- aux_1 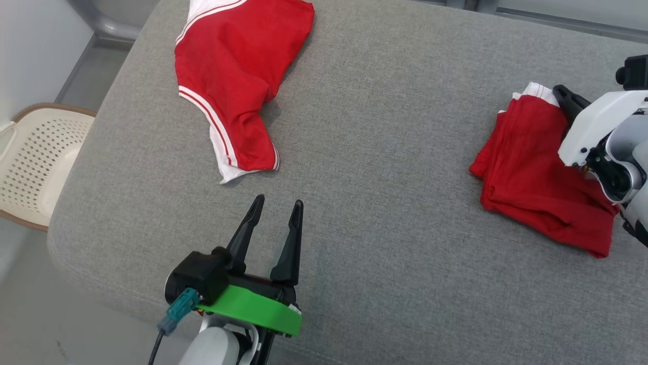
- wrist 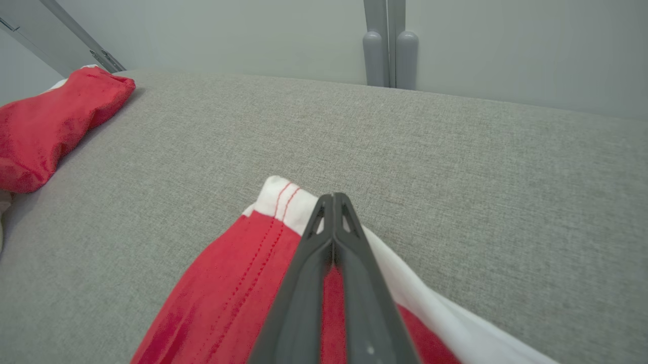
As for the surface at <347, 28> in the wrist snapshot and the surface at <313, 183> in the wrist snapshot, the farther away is the surface at <347, 28> in the wrist snapshot.
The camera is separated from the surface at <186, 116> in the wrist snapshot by 269 mm.
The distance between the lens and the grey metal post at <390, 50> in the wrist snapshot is 506 mm.
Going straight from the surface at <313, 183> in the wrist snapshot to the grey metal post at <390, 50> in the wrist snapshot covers 444 mm.
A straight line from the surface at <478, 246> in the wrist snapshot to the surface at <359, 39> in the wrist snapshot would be 497 mm long.
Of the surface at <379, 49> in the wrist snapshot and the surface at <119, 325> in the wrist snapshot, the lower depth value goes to the surface at <119, 325> in the wrist snapshot.
